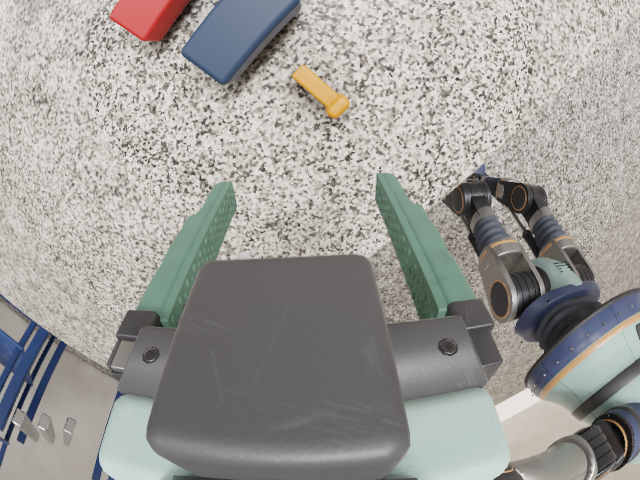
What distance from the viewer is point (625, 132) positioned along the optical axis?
1.10m

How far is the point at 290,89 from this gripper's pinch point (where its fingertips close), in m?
0.24

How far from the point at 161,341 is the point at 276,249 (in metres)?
0.43

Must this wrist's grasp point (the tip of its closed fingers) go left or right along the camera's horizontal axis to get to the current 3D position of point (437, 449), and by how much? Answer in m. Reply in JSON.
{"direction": "right", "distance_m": 0.029}

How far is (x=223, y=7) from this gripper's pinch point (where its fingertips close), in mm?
237

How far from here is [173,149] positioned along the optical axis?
1.235 feet

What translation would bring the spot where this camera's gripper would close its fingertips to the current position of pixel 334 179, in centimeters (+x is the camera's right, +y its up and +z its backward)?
(2.9, 5.7, -25.1)

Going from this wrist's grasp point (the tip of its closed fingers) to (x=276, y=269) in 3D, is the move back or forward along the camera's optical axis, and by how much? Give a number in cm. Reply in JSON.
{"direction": "back", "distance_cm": 11.7}

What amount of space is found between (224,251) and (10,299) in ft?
2.90

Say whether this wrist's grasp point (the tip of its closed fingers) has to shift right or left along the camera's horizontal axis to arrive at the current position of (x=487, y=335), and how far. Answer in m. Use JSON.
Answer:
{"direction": "right", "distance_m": 0.055}

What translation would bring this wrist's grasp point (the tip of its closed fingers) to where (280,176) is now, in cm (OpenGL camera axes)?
(-4.7, 6.1, -24.5)

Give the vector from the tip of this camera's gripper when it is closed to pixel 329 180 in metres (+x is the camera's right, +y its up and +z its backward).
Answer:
(0.022, 0.056, -0.251)

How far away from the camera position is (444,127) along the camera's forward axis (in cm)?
37.1

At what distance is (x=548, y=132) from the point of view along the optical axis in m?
1.17

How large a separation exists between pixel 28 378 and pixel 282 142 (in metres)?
2.44

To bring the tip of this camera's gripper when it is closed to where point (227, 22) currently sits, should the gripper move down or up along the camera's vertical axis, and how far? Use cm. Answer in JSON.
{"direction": "up", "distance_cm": 19.6}

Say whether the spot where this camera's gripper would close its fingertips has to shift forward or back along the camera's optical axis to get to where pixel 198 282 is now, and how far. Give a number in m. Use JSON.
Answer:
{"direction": "back", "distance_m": 0.119}

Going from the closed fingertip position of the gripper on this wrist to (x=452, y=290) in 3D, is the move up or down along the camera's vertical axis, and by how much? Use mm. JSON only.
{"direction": "down", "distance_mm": 44}

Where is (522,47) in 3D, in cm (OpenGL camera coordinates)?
(29.0, 27.6, -29.1)

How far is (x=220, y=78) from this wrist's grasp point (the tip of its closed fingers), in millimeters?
206
